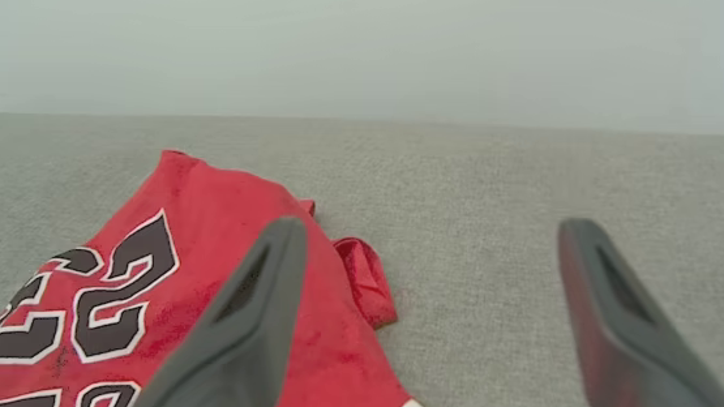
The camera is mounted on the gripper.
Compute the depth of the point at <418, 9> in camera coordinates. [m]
approximately 0.651 meters

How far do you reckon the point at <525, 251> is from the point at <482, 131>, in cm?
approximately 17.6 centimeters

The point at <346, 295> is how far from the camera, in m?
approximately 0.302 meters

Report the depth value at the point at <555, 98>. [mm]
approximately 658 millimeters

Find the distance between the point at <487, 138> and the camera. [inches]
approximately 19.2 inches

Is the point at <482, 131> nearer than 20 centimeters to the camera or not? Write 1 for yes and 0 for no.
0

